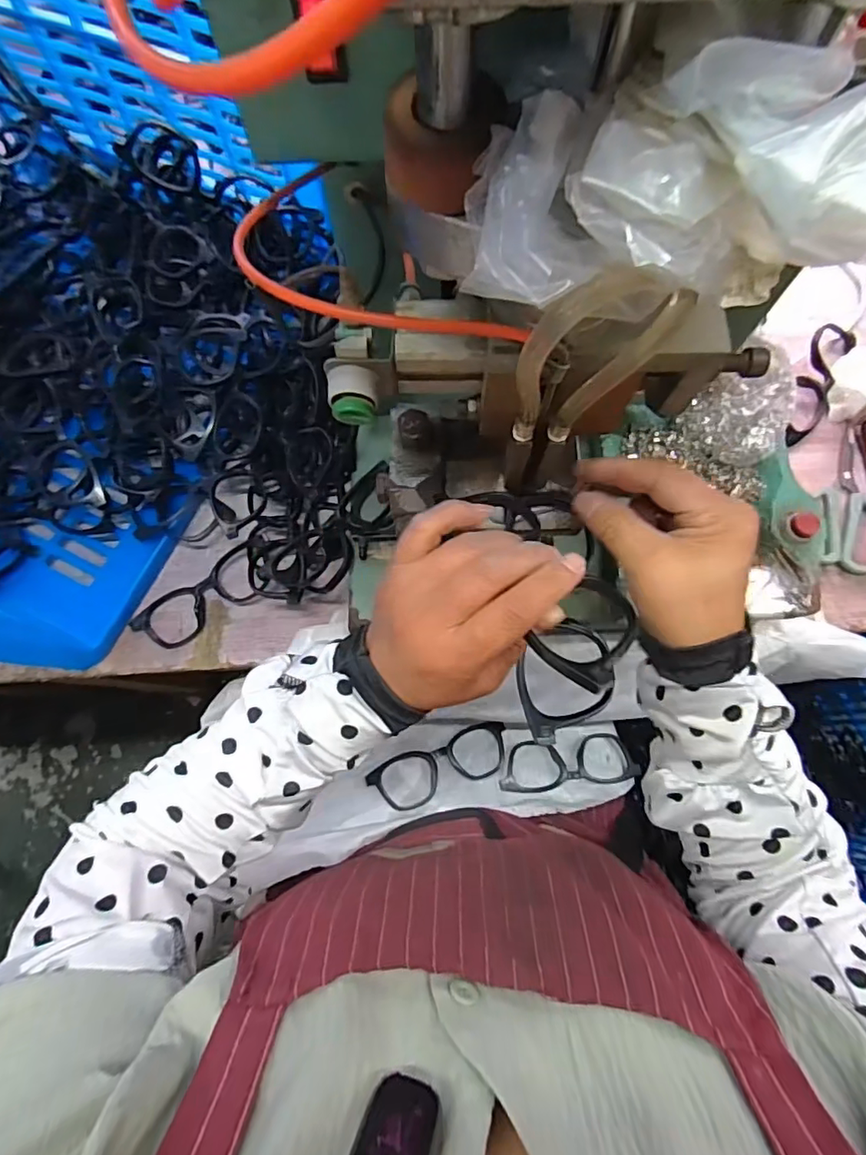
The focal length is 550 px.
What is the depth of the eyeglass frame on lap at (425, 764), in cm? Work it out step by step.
Edges: (366, 787), (504, 726)
Actual size ~ 14.2 cm
Size in the image = sqrt((504 - 366)**2 + (787 - 726)**2) = 151 px
Depth = focal length * actual size / size in the image = 550 * 14.2 / 151 = 51.7 cm
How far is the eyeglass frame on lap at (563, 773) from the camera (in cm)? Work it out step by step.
Edges: (499, 782), (637, 766)
Actual size ~ 13.7 cm
Size in the image = sqrt((637 - 499)**2 + (782 - 766)**2) = 139 px
Depth = focal length * actual size / size in the image = 550 * 13.7 / 139 = 54.2 cm
